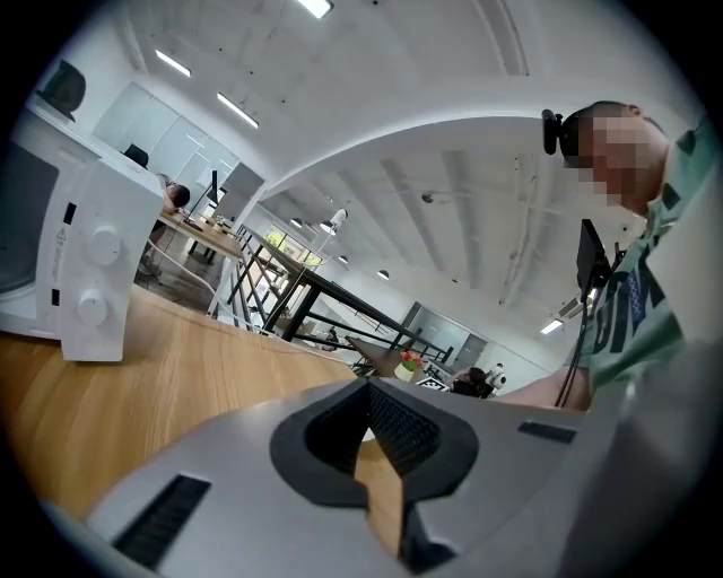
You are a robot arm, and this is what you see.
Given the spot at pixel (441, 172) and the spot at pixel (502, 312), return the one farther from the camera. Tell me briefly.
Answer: The spot at pixel (502, 312), it's more distant.
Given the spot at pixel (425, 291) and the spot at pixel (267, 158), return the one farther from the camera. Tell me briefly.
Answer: The spot at pixel (425, 291), it's more distant.
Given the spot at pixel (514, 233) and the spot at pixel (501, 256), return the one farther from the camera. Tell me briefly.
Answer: The spot at pixel (501, 256), it's more distant.
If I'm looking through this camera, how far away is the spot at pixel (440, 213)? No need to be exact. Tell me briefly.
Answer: Maybe 3.6 m.
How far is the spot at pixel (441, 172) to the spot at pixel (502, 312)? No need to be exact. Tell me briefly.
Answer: ~5.1 m
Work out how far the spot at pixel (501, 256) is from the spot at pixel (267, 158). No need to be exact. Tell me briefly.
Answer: Around 6.5 m.
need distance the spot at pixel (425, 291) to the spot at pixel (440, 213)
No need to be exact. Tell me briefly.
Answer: About 3.5 m apart.
